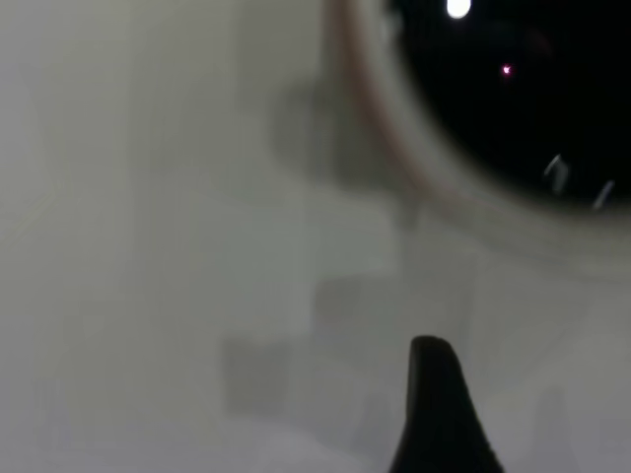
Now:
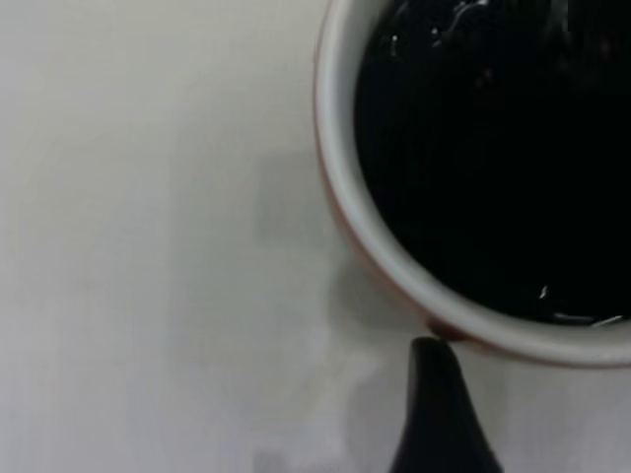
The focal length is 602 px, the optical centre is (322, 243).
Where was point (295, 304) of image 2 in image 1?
out of view
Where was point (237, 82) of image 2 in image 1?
out of view
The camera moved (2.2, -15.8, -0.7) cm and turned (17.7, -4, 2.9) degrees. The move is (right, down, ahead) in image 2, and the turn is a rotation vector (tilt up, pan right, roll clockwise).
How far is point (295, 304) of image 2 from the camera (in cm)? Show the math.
Match in image 1: out of view, so can't triangulate
Estimated depth ~ 20.2 cm
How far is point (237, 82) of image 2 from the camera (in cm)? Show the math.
Match in image 1: out of view, so can't triangulate
Estimated depth ~ 20.9 cm
